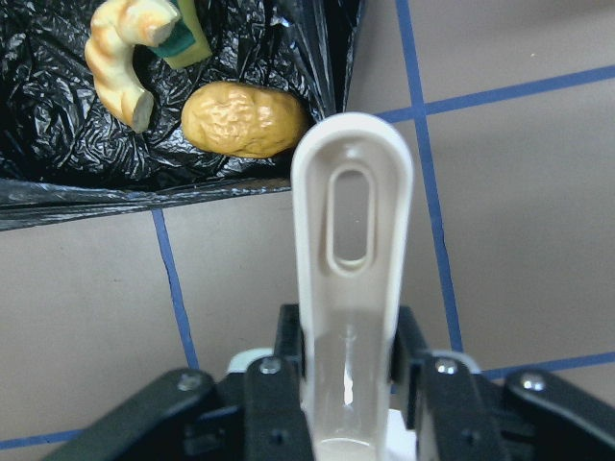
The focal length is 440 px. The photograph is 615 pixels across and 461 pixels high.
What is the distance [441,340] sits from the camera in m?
0.378

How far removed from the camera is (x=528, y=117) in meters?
0.358

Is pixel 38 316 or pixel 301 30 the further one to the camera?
pixel 38 316

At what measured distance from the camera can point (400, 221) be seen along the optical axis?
0.124 metres

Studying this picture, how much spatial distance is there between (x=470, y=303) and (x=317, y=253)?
0.890 feet

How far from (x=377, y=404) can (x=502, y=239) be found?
0.833ft

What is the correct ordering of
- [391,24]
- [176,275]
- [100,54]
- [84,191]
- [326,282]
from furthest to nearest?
[176,275], [391,24], [100,54], [84,191], [326,282]

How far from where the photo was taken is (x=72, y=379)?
16.01 inches

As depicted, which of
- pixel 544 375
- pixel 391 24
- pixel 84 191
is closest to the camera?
pixel 544 375

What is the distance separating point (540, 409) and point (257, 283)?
0.300 meters

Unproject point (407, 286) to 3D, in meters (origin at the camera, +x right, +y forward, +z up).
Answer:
(0.081, 0.376, -0.049)

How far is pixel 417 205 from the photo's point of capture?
370mm

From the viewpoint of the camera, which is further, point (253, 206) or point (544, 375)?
point (253, 206)

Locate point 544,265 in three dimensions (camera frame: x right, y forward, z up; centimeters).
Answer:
(18.9, 36.2, -3.0)

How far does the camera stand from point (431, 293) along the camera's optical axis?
0.373m

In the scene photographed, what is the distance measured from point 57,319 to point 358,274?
372 mm

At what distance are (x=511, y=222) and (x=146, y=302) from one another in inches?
12.60

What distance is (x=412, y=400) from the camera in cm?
11.9

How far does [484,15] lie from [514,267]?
203 millimetres

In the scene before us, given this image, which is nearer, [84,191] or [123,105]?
[84,191]

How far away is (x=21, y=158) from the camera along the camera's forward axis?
1.258ft

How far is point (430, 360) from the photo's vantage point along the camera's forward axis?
10.9 cm

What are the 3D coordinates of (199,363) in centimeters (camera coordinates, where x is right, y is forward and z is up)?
(-10.0, 39.8, -12.0)
